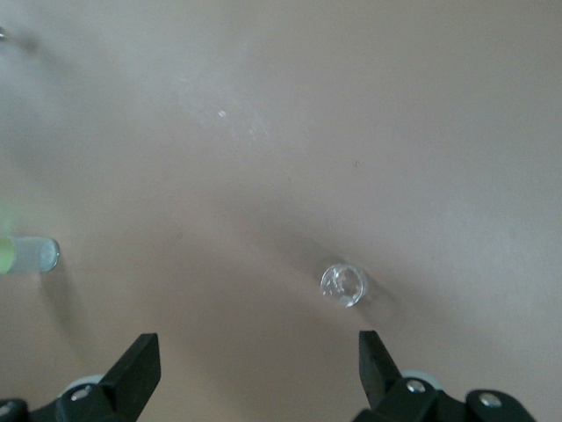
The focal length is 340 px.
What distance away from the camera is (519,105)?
40.3cm

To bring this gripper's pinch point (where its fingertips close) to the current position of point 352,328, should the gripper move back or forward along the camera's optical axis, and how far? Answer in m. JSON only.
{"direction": "forward", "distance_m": 0.288}

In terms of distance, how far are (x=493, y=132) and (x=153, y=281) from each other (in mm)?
565

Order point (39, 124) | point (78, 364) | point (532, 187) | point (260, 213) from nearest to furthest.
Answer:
point (532, 187) < point (260, 213) < point (78, 364) < point (39, 124)

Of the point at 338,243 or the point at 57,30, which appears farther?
the point at 57,30

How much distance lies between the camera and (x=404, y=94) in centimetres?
45.9

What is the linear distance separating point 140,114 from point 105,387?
638 mm

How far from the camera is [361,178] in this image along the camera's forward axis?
47.0 centimetres

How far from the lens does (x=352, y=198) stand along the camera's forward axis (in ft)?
1.550

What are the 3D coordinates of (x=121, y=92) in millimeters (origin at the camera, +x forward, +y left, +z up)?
(688, 329, 244)

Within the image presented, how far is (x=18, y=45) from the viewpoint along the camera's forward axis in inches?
34.01

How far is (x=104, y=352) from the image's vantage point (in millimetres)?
627

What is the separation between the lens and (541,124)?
392 mm

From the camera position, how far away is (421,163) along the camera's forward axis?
0.441m

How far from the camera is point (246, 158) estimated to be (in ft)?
1.801

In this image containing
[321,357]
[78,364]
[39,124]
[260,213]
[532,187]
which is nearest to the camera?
[532,187]

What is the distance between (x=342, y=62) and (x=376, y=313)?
1.178ft

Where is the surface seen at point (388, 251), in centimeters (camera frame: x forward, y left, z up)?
(44.5, -13.8, -5.2)

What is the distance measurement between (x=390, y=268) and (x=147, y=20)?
66.2 centimetres

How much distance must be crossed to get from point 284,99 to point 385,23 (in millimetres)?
178

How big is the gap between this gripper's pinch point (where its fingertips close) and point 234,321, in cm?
38.2

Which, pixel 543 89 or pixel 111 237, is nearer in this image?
pixel 543 89

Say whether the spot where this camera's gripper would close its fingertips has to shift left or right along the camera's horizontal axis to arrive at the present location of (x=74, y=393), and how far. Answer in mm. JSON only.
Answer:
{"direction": "left", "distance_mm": 53}

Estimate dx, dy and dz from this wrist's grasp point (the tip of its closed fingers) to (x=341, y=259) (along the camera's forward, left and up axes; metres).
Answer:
(0.305, -0.091, -0.005)

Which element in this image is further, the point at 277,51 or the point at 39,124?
the point at 39,124

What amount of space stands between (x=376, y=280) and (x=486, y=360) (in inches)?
5.90

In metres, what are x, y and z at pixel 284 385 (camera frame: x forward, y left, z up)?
(0.482, -0.001, -0.246)
